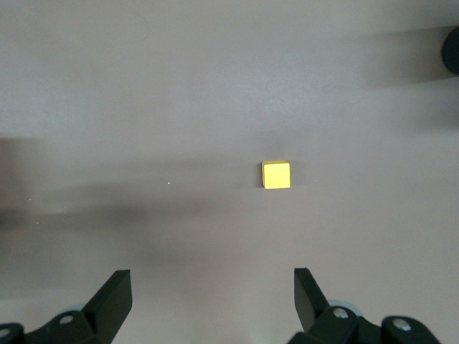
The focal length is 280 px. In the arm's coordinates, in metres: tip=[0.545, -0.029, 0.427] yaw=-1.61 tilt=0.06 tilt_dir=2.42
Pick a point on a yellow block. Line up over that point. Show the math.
Yellow block: pixel (276, 171)
Spot straight below the gripper: (232, 167)
Error right in the picture ≈ 0.088 m
Error up in the picture ≈ -0.002 m
Picture right, in the arm's axes = (cos(yaw), sin(yaw)) = (cos(-1.61), sin(-1.61)) = (-0.039, -0.999)
Picture up, in the arm's axes = (-sin(yaw), cos(yaw)) = (0.999, -0.039)
Move = error right × picture right + error up × picture up = 0.088 × (-0.039, -0.999) + (-0.002) × (0.999, -0.039) = (-0.005, -0.088) m
Goal = tip + move = (0.545, -0.029) + (-0.005, -0.088) = (0.540, -0.117) m
Length of the move = √((-0.005)² + (-0.088)²) = 0.088 m
Lined up to begin with (within 0.02 m)? 0.088 ≥ 0.02, so no
